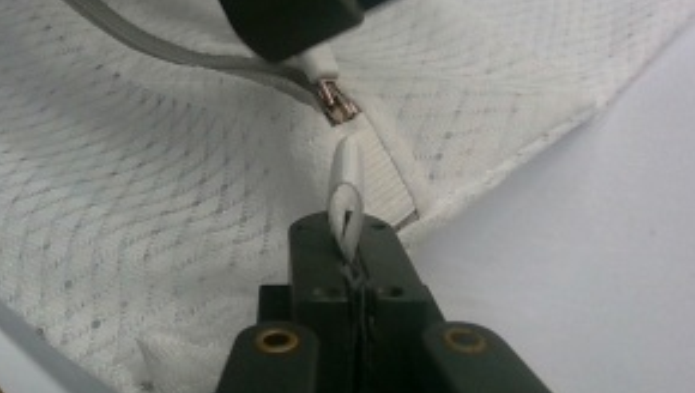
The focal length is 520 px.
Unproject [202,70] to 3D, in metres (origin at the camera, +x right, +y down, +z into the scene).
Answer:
(-0.048, -0.041, 0.170)

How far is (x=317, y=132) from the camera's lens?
161mm

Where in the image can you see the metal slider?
(336, 99)

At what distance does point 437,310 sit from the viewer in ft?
0.256

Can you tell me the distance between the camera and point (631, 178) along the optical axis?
20.1 centimetres

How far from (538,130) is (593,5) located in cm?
8.5

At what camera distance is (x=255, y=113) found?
16.4 cm

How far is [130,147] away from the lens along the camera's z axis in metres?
0.157

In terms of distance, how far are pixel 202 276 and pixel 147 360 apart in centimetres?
2.5

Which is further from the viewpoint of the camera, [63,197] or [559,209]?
[559,209]

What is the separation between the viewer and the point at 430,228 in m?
0.168

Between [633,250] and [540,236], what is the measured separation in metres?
0.034

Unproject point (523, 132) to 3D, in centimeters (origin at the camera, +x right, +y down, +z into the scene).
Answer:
(6.2, -2.2, 19.4)

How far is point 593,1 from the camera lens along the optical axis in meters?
0.244

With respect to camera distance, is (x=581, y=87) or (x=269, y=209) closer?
(x=269, y=209)

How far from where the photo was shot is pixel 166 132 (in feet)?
0.525

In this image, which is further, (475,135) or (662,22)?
(662,22)

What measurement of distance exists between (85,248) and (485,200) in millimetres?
126
